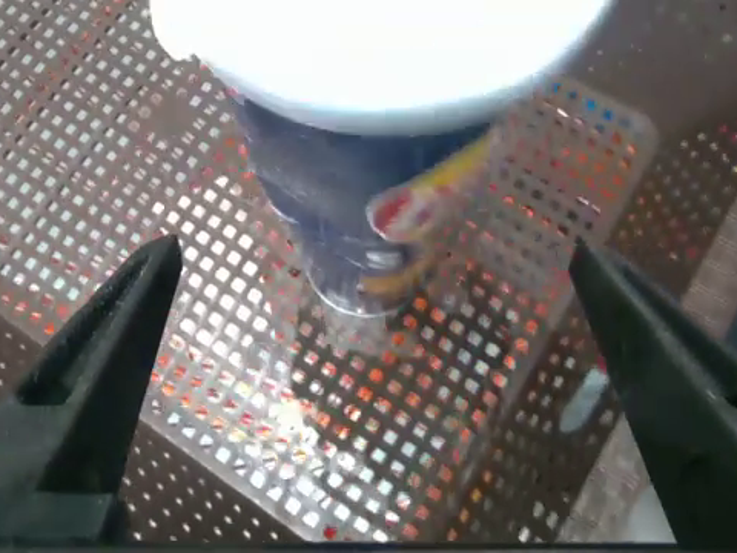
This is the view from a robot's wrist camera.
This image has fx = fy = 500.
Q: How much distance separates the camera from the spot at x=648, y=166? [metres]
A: about 0.289 m
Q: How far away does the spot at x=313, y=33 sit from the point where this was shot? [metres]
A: about 0.082 m
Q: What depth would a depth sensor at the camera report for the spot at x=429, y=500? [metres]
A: about 0.253 m
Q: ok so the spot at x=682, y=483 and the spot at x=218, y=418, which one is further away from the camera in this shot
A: the spot at x=218, y=418
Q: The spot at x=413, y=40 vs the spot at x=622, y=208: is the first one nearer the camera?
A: yes
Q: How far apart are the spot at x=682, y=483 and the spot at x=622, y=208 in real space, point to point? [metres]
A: about 0.225 m
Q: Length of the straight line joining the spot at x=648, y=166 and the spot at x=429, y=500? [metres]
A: about 0.214 m
